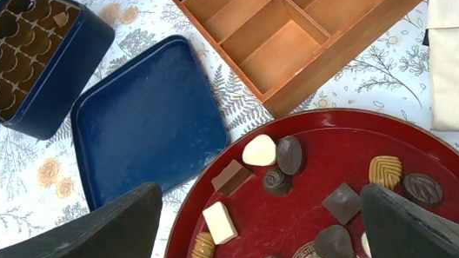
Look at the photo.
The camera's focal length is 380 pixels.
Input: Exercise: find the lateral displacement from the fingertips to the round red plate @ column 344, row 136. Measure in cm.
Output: 7.8 cm right
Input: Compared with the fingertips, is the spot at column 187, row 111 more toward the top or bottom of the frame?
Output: top
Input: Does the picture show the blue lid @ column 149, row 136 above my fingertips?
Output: yes
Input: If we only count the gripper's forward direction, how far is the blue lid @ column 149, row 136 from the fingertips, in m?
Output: 0.208 m
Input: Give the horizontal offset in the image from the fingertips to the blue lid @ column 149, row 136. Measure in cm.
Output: 13.1 cm left
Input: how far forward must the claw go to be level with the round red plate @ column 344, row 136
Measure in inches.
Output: 6.0 in
